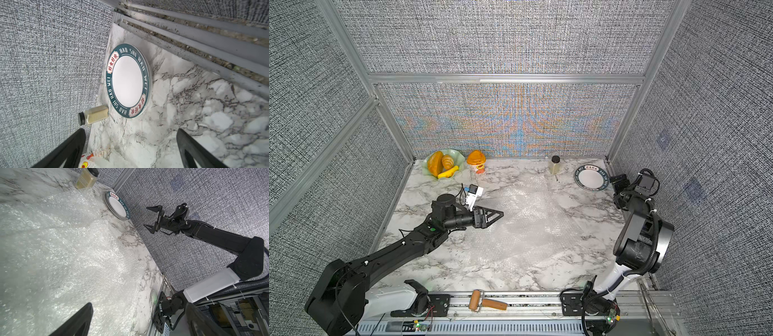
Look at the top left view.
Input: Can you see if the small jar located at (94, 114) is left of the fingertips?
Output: Yes.
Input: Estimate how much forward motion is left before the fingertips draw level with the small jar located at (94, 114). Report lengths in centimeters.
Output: 19.5 centimeters.
